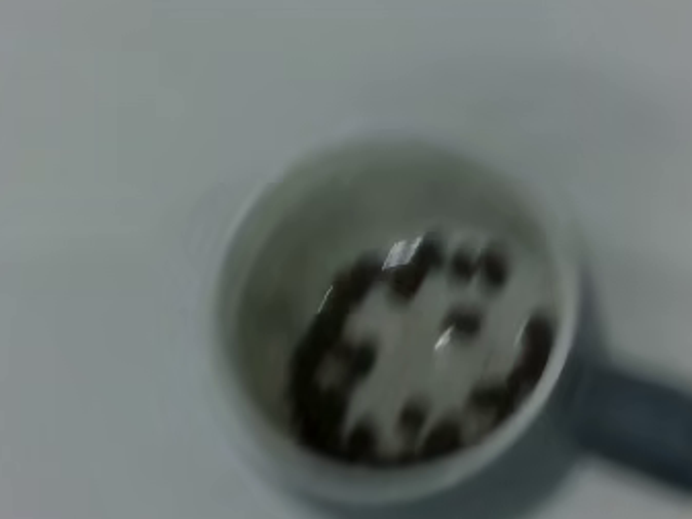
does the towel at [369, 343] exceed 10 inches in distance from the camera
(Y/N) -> Not visible.
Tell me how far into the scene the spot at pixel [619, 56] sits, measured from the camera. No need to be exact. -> 14 inches.
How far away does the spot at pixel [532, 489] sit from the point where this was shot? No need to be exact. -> 13 inches.
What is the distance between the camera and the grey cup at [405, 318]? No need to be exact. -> 13 inches.
